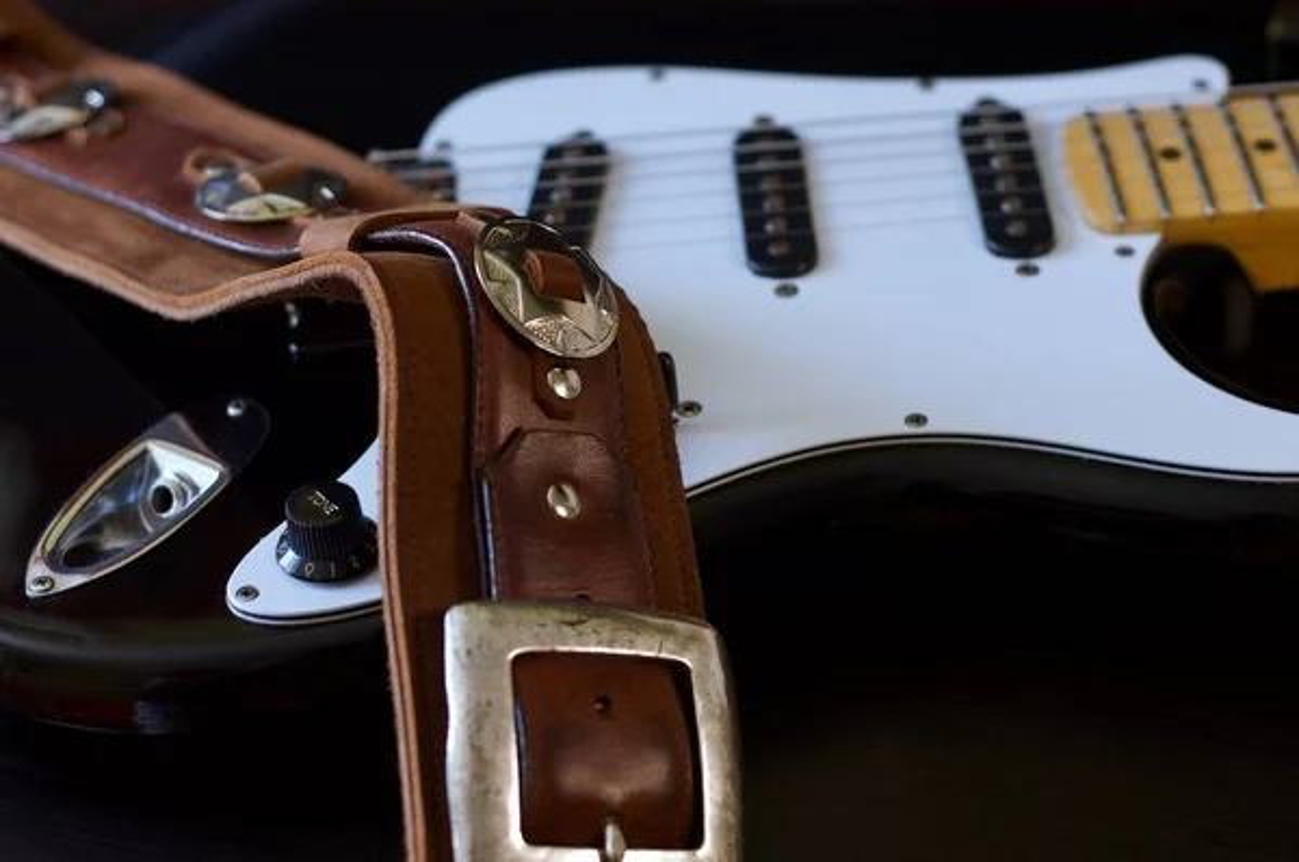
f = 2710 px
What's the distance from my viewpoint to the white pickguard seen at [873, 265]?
I'd say 63.9 centimeters.
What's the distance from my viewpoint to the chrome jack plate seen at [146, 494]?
I'd say 58.9 centimeters.
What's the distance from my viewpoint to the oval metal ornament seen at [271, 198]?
I'd say 62.7 centimeters.
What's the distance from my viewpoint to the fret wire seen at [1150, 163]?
I'd say 66.2 centimeters.
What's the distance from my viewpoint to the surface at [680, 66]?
I'd say 72.1 centimeters.
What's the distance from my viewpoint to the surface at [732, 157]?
I'd say 68.4 centimeters.
